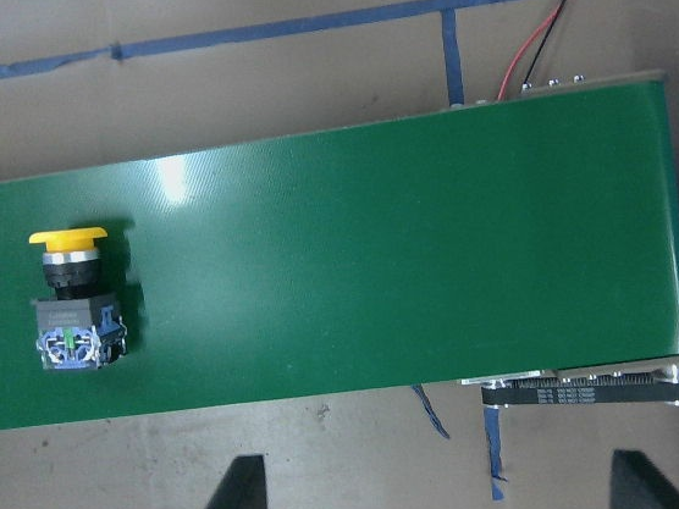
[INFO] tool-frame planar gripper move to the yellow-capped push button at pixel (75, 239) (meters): 0.196 left, 0.051 up
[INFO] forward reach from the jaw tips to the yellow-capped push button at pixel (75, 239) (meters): 0.173
